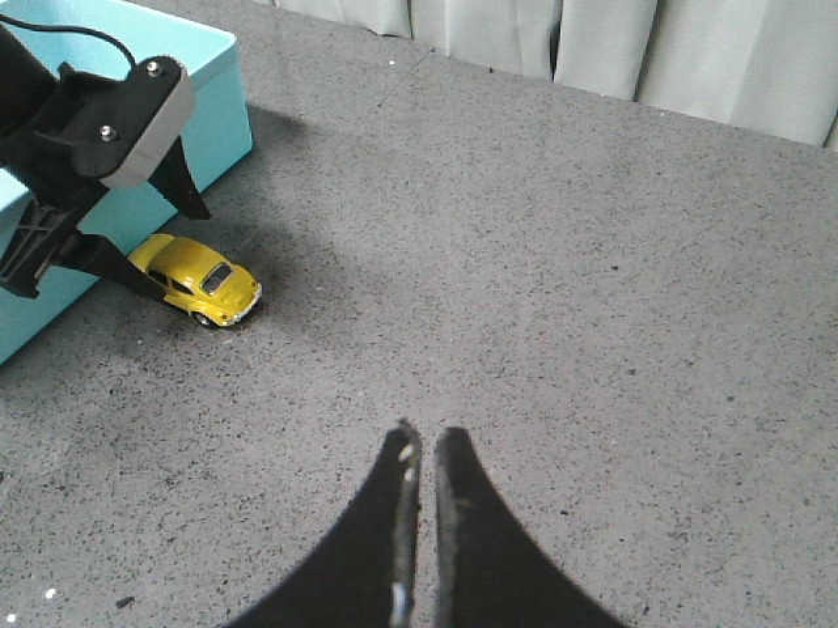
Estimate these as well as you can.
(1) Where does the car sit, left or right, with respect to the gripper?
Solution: left
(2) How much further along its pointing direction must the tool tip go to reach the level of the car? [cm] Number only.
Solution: 31.7
